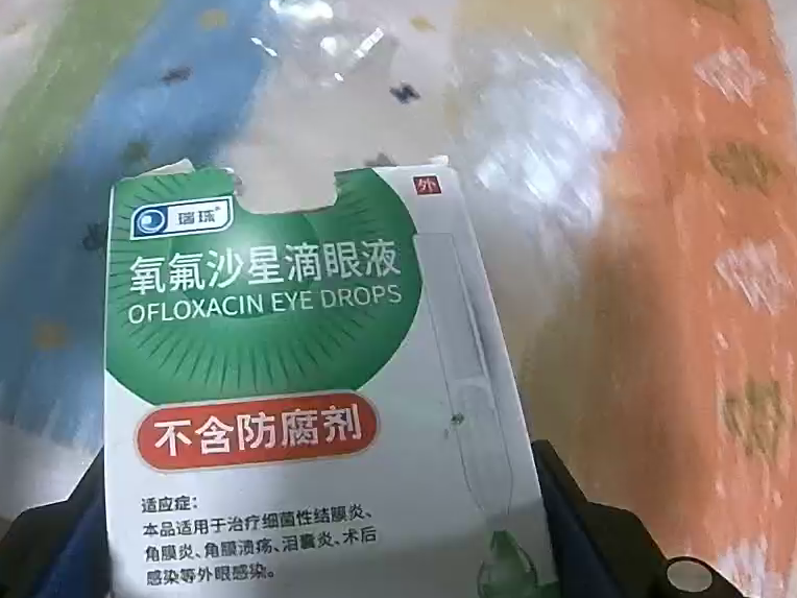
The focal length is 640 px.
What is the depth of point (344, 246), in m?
0.114
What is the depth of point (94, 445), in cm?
27.3
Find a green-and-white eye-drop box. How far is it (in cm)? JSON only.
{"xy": [331, 531], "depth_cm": 9.1}
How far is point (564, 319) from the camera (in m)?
0.258
